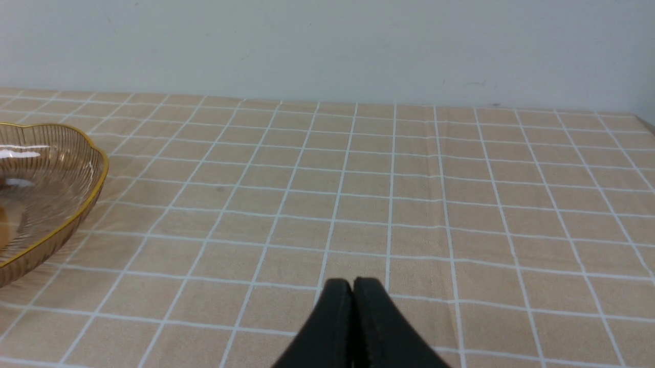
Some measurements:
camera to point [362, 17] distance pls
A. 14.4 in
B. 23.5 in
B.
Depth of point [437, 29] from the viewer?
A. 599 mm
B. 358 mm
A.
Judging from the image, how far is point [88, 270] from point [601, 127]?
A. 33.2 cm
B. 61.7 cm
B.
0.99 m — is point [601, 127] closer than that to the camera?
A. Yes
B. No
A.
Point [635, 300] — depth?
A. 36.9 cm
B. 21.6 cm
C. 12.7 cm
A.
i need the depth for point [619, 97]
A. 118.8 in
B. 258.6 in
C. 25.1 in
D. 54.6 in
C.
